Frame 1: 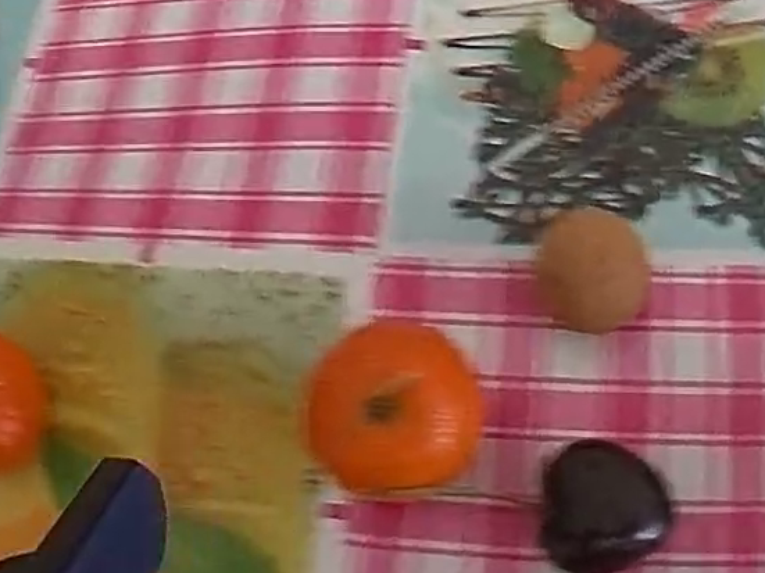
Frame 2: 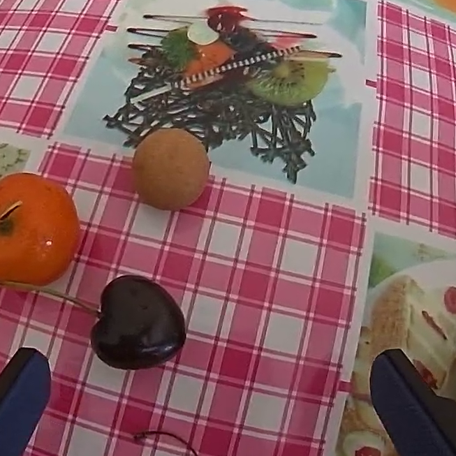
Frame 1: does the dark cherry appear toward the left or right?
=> right
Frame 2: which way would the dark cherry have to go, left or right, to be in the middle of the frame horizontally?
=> right
